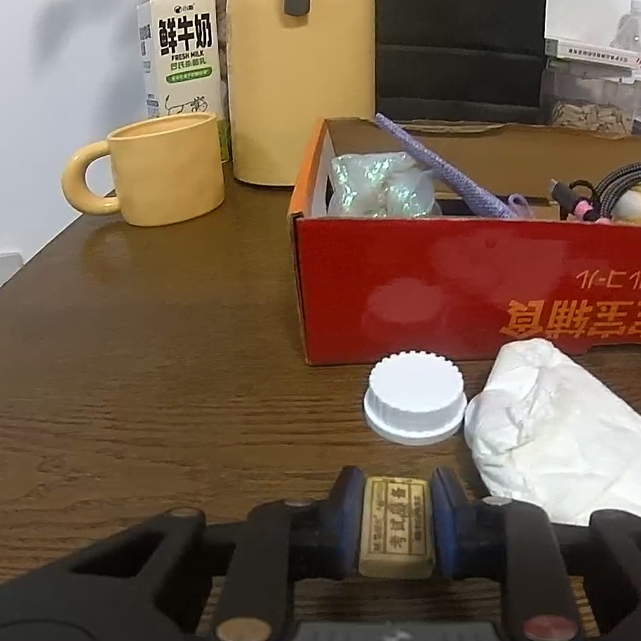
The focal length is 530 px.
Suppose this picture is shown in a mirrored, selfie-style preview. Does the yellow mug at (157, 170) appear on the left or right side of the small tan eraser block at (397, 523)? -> right
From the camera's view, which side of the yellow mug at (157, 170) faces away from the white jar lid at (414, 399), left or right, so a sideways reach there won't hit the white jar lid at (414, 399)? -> left
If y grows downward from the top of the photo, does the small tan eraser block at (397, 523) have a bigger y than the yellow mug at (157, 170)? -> yes
